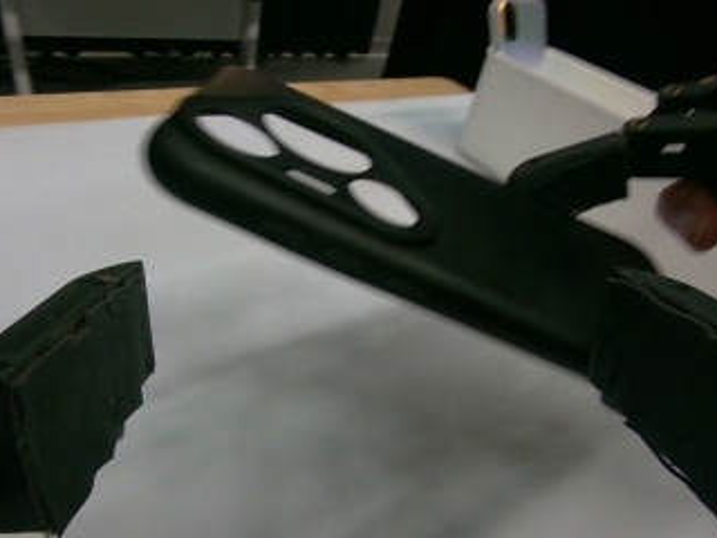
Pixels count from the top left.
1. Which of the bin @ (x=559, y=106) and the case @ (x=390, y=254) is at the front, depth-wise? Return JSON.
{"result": "case"}
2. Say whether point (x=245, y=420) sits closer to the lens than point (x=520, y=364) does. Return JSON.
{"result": true}
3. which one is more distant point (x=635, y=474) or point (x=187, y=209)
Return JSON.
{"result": "point (x=187, y=209)"}
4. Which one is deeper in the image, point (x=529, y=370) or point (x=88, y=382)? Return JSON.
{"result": "point (x=529, y=370)"}
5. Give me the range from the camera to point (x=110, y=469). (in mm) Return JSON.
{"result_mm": 178}
